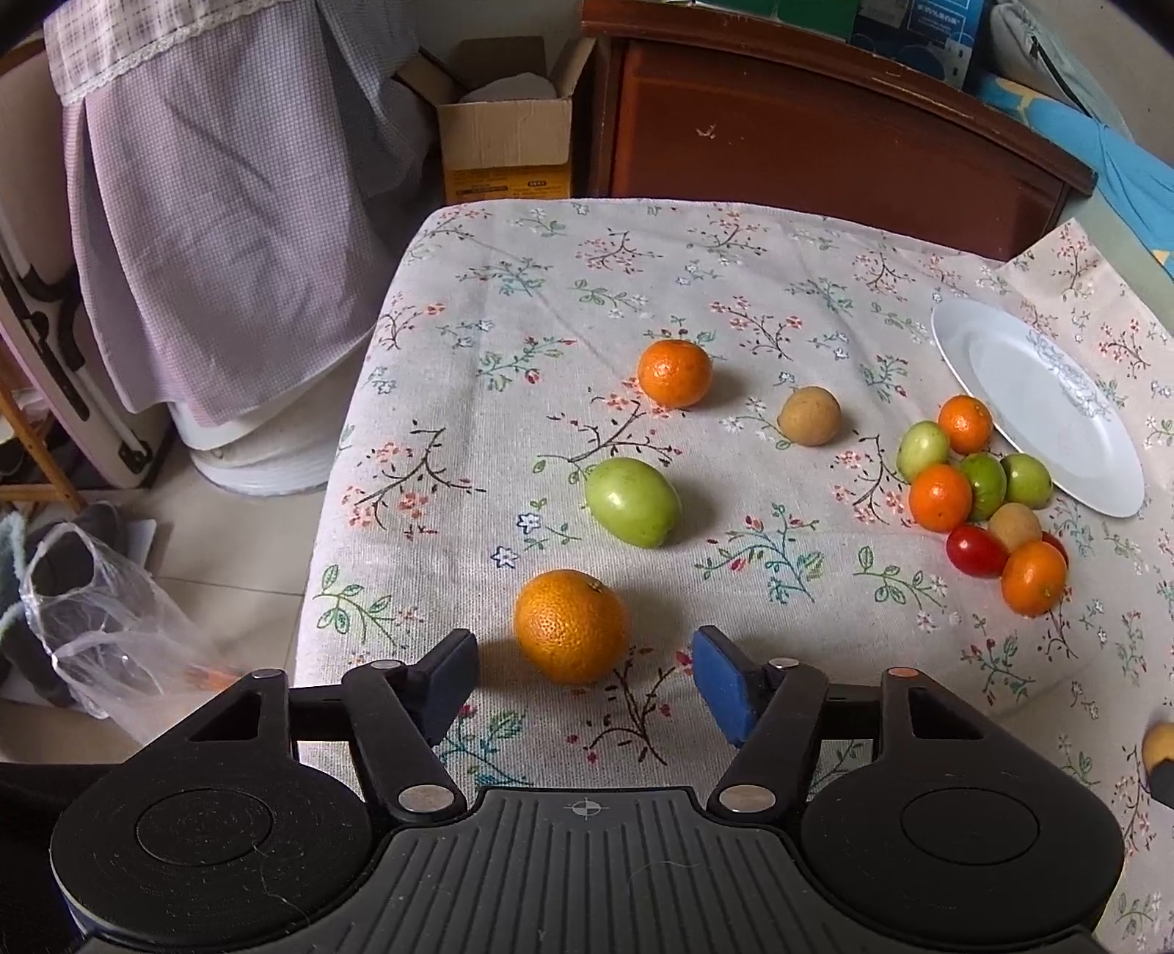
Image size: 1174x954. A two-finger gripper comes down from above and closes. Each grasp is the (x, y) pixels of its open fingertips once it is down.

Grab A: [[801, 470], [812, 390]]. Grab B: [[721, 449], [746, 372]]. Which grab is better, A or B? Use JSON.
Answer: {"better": "A", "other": "misses"}

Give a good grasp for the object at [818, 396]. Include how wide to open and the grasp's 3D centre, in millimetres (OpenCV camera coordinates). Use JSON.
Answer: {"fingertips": [[738, 406], [870, 453]], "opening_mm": 66, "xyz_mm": [98, -35, 233]}

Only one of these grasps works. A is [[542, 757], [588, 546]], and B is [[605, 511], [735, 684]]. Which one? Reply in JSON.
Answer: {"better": "A", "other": "misses"}

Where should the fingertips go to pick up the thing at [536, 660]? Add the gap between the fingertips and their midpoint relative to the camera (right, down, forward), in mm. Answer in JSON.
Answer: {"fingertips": [[484, 635], [657, 651]], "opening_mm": 54, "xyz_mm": [-6, 42, 165]}

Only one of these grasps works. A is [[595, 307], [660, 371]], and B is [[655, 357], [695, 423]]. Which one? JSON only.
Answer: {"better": "B", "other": "finger_hits_object"}

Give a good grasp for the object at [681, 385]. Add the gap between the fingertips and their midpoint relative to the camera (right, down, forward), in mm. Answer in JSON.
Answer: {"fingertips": [[618, 359], [729, 420]], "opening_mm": 61, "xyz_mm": [37, -53, 241]}

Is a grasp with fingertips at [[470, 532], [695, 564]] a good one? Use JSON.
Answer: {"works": false, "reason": "slips"}

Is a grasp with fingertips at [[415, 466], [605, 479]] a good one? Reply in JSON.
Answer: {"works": false, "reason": "finger_hits_object"}

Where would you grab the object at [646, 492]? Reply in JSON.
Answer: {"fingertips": [[527, 509], [728, 520]]}

